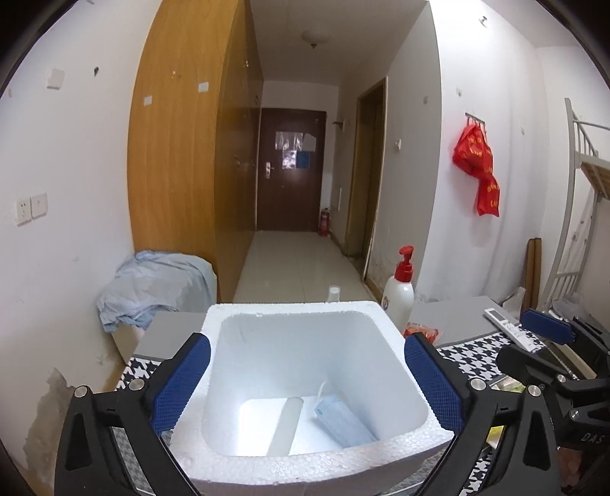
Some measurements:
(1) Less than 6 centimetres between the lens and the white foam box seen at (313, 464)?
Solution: No.
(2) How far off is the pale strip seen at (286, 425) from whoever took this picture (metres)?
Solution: Depth: 0.239 metres.
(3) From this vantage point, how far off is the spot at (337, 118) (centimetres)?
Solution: Somewhere near 320.8 centimetres.
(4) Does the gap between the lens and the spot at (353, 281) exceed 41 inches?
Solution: Yes.
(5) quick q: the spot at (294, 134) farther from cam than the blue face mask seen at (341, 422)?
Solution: Yes.
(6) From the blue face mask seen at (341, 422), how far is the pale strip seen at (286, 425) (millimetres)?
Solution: About 73 millimetres apart.
